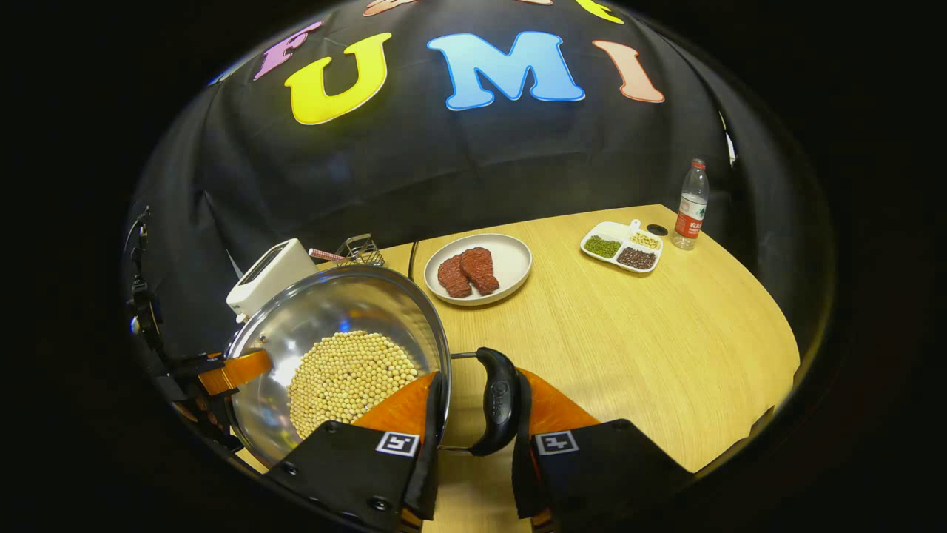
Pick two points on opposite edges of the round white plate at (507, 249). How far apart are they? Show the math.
Real size ~ 20.3 cm
Edge pixels: (424, 269), (530, 269)
Apparent size = 530 - 424 = 106 px
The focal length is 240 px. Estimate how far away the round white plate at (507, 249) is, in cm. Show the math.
Depth = focal length * real size / apparent size = 240 * 20.3 / 106 = 46.0 cm
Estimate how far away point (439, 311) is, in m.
0.40
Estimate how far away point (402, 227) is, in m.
0.64
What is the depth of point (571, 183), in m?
0.56
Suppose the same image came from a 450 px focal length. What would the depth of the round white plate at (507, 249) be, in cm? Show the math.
Depth = focal length * real size / apparent size = 450 * 20.3 / 106 = 86.2 cm
